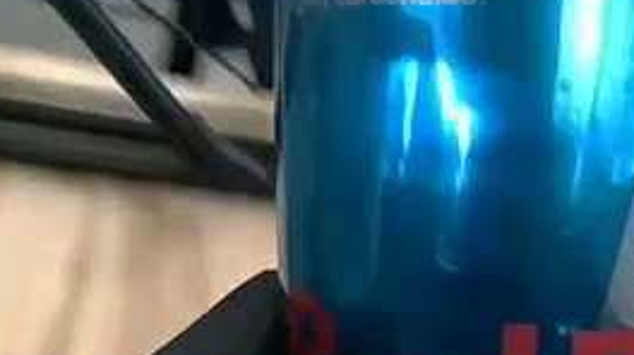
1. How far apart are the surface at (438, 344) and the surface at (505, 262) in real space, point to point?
~0.4 in
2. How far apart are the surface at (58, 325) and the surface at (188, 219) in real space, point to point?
~5.9 in
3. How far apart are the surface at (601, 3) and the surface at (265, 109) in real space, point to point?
~26.9 in
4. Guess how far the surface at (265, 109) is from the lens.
~29.5 in
